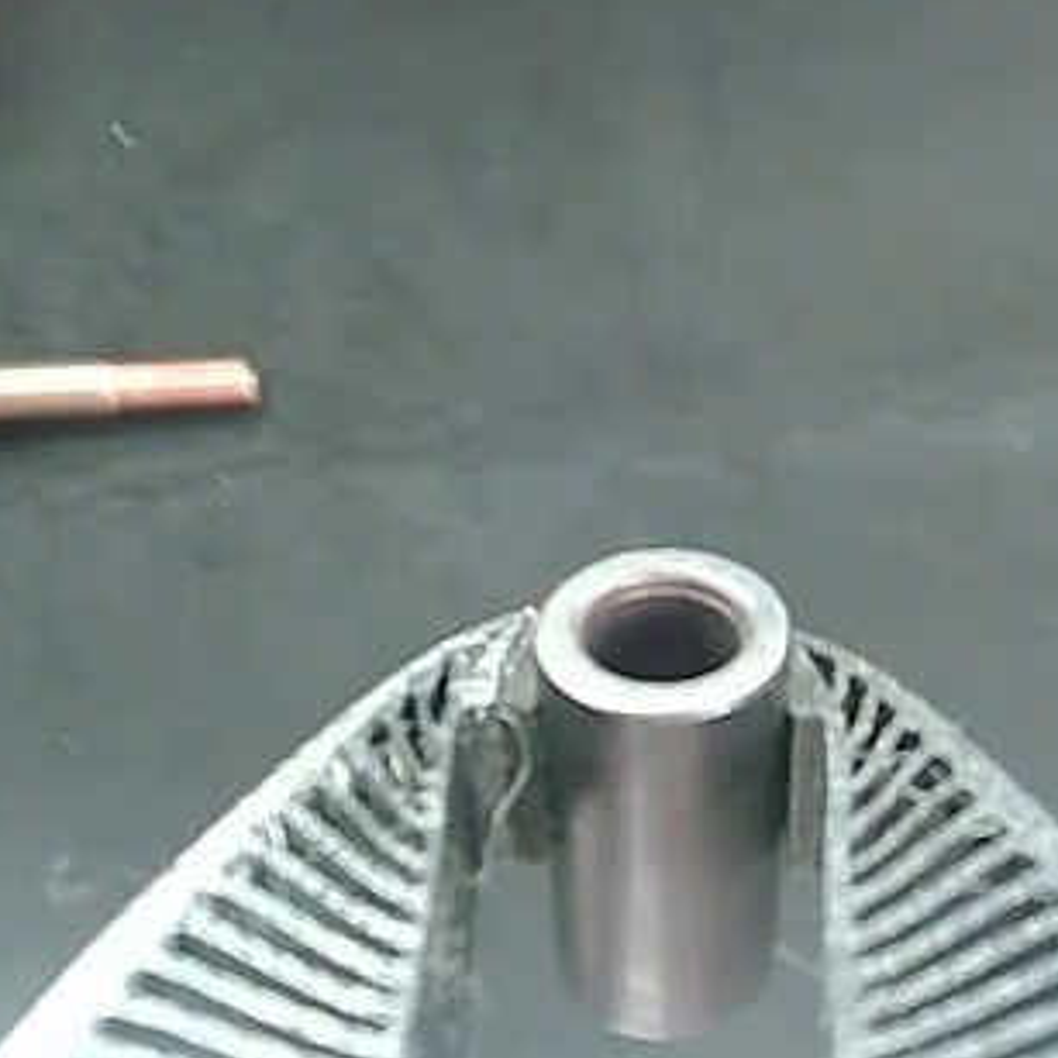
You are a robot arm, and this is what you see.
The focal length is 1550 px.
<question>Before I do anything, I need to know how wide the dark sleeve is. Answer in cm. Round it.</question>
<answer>2cm.</answer>
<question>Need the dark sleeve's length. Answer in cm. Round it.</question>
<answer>4cm.</answer>
